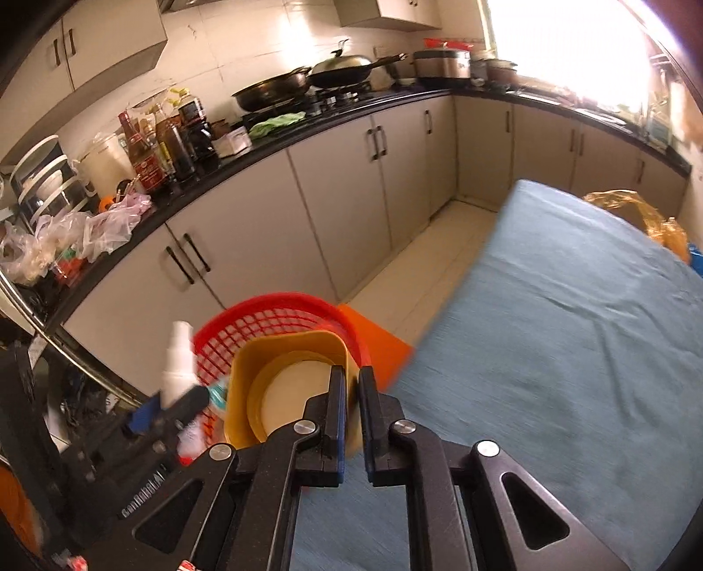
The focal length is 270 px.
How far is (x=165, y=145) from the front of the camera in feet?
1.577

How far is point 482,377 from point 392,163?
41.44 inches

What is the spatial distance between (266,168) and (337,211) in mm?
332

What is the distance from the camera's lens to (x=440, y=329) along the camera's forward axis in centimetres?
21.2

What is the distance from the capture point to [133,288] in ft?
1.669

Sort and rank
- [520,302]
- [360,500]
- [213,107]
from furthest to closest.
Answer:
[213,107] → [520,302] → [360,500]

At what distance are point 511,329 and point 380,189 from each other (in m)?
0.966

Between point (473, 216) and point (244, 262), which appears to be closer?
point (244, 262)

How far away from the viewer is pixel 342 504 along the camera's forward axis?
5.45 inches

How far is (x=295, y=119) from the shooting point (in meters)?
0.702

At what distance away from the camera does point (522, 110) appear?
880mm

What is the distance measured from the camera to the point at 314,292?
102.5 centimetres

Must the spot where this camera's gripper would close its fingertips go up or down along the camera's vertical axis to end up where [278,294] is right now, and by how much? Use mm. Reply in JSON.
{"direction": "up", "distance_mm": 45}

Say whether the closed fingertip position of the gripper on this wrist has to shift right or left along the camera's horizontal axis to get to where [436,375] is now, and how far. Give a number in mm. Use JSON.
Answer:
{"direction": "right", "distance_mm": 66}

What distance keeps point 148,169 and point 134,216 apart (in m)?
0.201

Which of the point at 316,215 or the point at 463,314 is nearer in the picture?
the point at 463,314

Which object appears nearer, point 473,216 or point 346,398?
point 346,398

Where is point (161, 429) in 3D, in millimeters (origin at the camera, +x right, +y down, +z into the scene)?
(-104, 71, 113)

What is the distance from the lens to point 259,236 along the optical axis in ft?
2.417

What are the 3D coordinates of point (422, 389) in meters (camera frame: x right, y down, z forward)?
(0.054, 0.062, 0.182)

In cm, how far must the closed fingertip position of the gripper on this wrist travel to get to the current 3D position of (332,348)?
1.7

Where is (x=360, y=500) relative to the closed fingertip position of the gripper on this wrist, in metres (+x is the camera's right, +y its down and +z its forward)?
(0.008, 0.089, 0.009)

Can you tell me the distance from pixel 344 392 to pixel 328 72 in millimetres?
1258

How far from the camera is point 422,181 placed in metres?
1.224

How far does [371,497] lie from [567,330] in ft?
0.693

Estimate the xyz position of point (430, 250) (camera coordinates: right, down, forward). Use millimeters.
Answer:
(439, -274, 1342)

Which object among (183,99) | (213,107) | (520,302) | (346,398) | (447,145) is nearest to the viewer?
(346,398)
